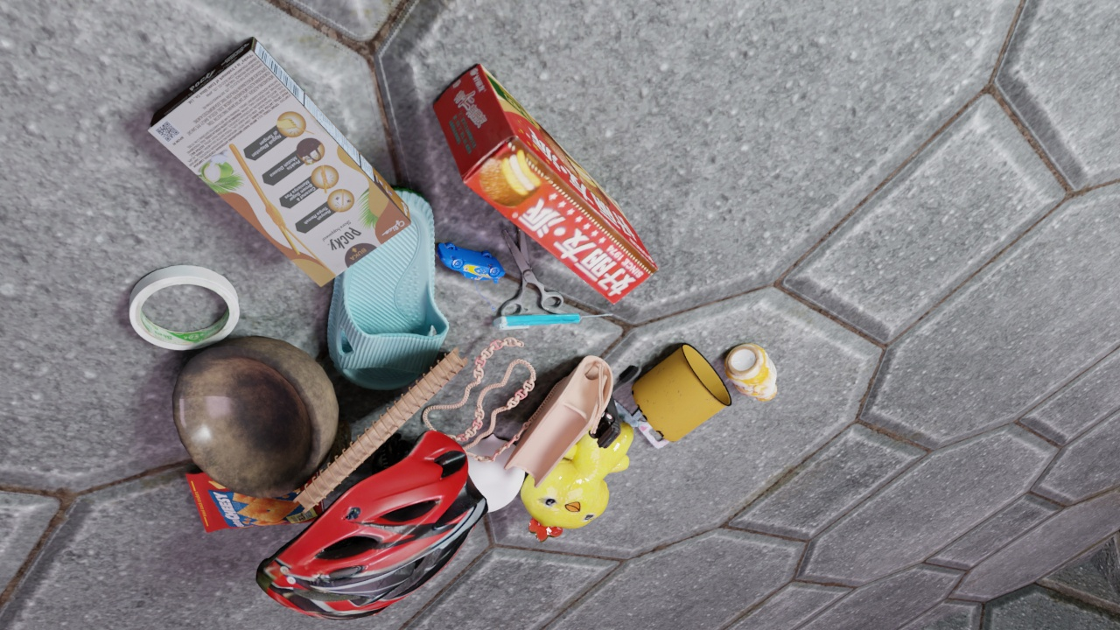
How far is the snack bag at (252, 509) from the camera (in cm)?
96.7
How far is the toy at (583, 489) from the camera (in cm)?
113.1
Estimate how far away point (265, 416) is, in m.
0.762
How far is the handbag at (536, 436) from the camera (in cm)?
99.6
